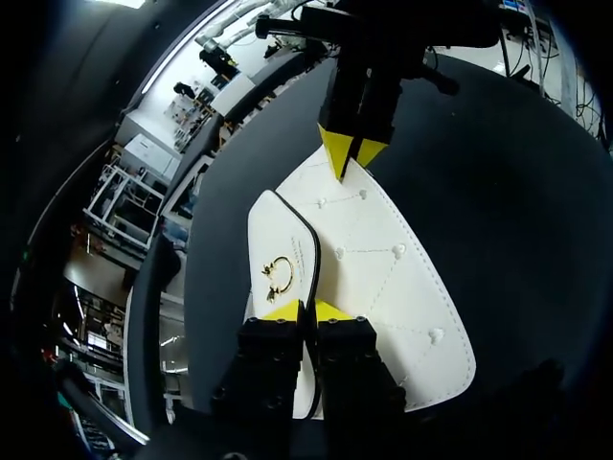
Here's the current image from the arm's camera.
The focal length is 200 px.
Operator: Is point (268, 80) or is point (283, 130) the farther one from the camera?
A) point (268, 80) B) point (283, 130)
Robot: A)
